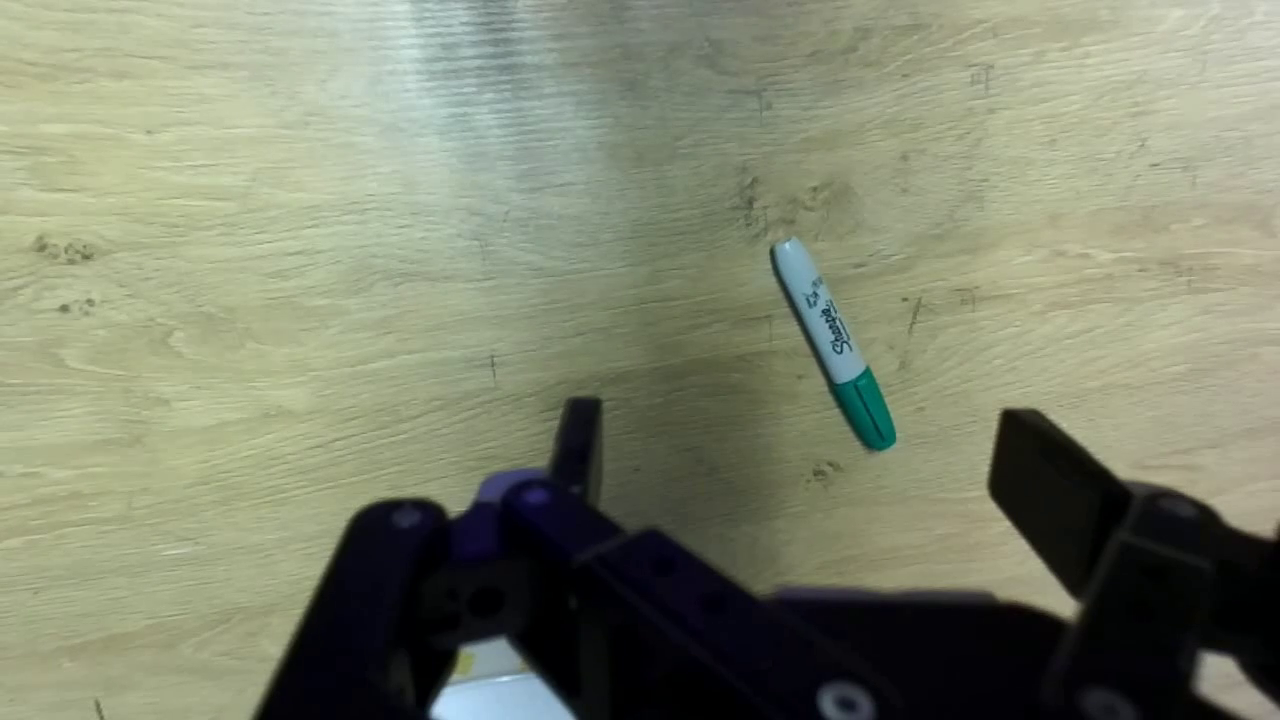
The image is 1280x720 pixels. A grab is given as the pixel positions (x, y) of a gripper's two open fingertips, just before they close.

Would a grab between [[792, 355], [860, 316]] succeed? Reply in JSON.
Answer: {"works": true}

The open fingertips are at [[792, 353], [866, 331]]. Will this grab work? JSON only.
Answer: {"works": true}

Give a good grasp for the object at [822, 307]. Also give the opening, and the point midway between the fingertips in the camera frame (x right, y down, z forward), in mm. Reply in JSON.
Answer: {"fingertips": [[799, 365], [865, 328]], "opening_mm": 43, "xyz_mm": [106, -9, 412]}

